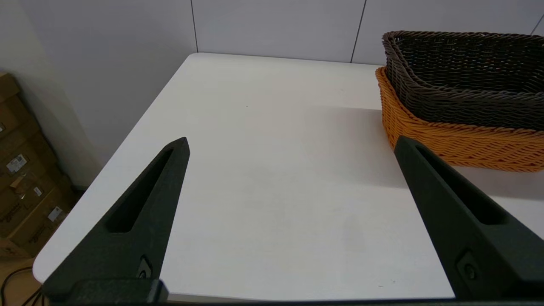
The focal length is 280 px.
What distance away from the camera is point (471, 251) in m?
0.077

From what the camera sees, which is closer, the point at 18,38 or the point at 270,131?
the point at 270,131

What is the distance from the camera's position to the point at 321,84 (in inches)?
23.94

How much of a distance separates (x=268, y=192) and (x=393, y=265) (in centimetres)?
16.8

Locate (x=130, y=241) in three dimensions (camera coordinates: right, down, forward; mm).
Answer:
(-38, 22, 71)

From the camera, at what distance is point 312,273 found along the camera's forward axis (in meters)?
0.282

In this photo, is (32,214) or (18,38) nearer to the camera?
(18,38)

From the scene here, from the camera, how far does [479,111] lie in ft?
1.192

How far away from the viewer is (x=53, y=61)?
73.0cm

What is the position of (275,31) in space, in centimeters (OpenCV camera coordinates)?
(-0.2, -30.3, 66.1)

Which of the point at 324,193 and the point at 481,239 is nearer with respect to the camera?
the point at 481,239

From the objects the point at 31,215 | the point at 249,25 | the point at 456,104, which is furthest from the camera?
the point at 31,215

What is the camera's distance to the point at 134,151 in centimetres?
40.1

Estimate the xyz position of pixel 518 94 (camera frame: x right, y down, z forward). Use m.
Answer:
(0.312, -0.079, 0.349)

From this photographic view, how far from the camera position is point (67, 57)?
2.364 ft

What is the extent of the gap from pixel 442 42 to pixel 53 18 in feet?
2.809

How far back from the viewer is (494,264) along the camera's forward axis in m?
0.069

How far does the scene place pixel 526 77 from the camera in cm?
48.5

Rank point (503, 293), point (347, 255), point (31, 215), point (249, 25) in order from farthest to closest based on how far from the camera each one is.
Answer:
point (31, 215)
point (249, 25)
point (347, 255)
point (503, 293)

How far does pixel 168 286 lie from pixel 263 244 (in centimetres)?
10.2

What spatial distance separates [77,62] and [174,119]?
1.592ft

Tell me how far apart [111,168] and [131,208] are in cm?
33.6

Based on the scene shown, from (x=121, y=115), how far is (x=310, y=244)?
775 mm
